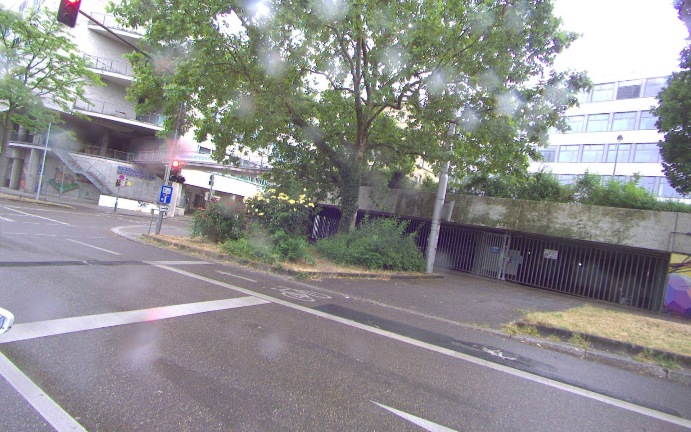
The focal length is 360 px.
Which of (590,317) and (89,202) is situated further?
(89,202)

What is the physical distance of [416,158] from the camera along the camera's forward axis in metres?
19.1

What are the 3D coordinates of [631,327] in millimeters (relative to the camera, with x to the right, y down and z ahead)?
(6134, 2114, 7665)

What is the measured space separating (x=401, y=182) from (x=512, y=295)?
37.2ft

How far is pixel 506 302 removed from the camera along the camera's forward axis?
1095 centimetres

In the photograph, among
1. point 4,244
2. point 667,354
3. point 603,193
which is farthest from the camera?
point 603,193

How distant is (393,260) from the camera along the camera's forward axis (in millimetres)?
13176

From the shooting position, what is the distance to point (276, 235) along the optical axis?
10559 millimetres

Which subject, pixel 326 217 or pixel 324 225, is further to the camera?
pixel 324 225

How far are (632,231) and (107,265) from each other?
18359mm

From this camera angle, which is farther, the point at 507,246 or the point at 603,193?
the point at 507,246

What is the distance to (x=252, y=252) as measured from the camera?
1074 centimetres

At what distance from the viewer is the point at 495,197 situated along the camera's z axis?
729 inches

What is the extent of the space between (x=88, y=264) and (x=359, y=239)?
9.36 meters

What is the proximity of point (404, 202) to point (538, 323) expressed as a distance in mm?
15101

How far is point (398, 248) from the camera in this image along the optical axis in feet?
45.1

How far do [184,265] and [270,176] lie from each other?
12.4 meters

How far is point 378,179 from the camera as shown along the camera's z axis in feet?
68.7

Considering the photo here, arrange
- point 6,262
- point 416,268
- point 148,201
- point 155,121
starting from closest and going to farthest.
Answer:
point 6,262 → point 416,268 → point 148,201 → point 155,121

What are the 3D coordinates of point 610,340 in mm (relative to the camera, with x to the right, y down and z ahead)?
(4479, 1874, 6045)

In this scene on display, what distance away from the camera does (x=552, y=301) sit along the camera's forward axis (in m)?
12.9

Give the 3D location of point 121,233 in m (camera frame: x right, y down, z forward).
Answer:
(-9.27, 0.31, 14.60)

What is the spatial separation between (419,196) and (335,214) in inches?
327
